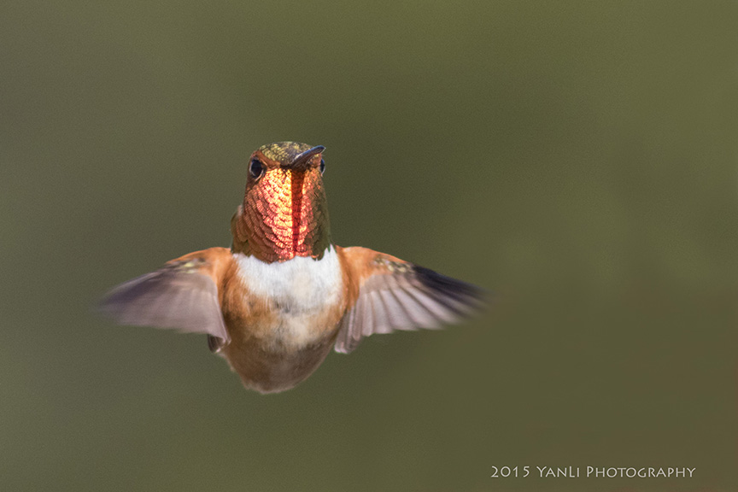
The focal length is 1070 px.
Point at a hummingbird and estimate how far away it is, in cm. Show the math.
Location: (288, 281)
Opposite edges: (107, 294), (479, 289)
Span in pixels = √((479 - 107)² + (294 - 289)²) = 372 px
Physical span ≈ 8.3 cm
Depth = focal length · physical span / span in pixels = 1070 · 8.3 / 372 = 23.9 cm
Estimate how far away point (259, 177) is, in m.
0.224
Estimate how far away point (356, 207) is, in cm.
34.7
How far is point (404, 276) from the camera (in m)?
0.257
